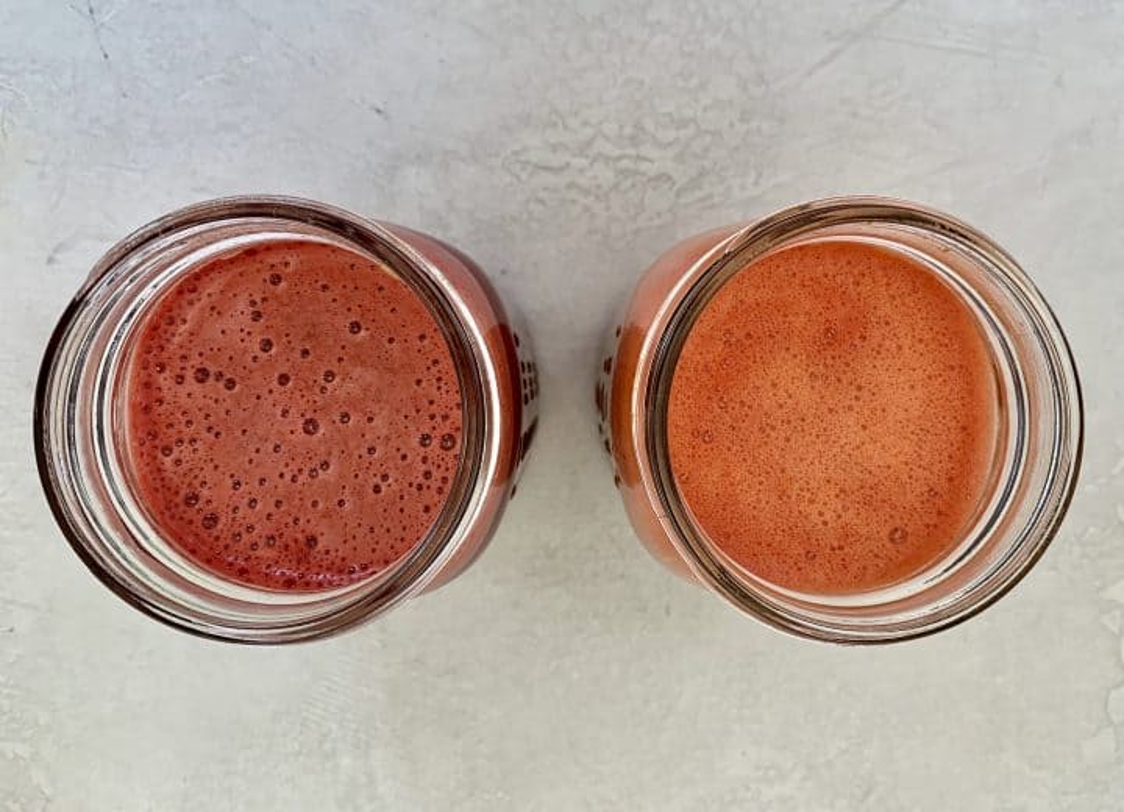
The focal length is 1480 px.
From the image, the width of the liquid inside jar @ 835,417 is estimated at 6.3 cm.
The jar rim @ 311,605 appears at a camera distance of 25.1 cm.
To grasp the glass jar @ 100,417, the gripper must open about 8.4 cm.
